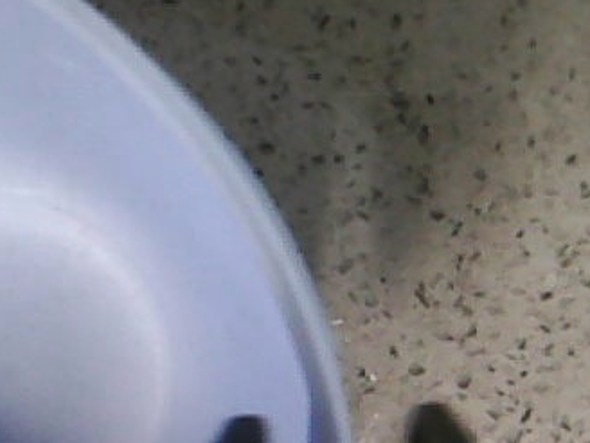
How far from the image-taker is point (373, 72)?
0.16 metres

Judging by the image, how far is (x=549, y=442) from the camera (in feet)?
0.52

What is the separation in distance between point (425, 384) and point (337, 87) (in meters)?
0.06

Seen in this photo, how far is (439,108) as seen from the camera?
0.16 m

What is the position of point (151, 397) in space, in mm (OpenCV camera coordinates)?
(-26, 32, 161)

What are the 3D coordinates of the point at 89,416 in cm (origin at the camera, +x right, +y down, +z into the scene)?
(-3.8, 3.6, 16.6)

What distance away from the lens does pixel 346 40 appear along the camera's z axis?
16.0 centimetres

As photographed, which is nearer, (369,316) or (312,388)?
(312,388)

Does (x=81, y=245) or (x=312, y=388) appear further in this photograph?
(x=81, y=245)

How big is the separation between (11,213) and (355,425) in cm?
7.4

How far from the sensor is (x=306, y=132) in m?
0.16

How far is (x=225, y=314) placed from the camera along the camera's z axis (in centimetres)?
14.9

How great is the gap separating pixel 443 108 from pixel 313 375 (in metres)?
0.08

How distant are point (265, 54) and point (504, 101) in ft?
0.14

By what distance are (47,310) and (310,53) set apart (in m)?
0.07

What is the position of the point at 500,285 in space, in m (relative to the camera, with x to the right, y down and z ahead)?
(0.038, 0.012, 0.159)

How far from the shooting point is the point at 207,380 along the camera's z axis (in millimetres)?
154

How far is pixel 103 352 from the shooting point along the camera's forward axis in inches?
6.46

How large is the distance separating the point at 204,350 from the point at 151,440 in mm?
21

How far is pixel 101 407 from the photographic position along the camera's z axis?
16.5 centimetres
